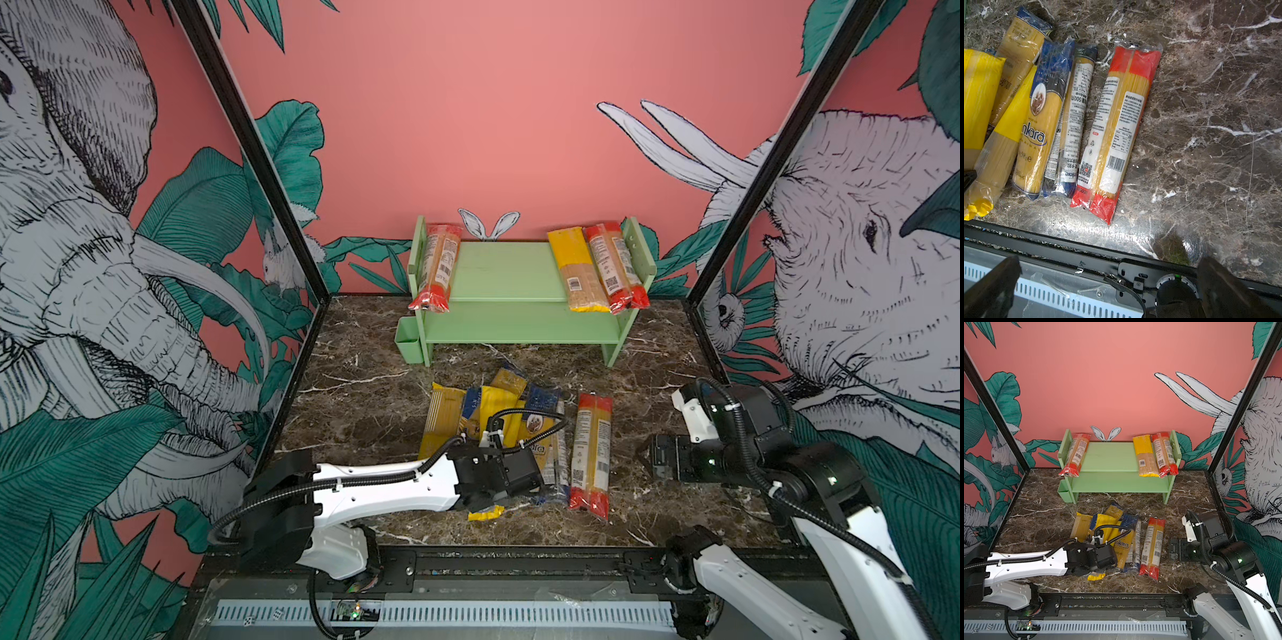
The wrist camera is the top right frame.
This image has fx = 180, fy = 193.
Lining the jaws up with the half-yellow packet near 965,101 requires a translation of 22.2 cm left and 4.4 cm up.
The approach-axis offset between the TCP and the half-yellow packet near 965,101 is 23.6 cm.
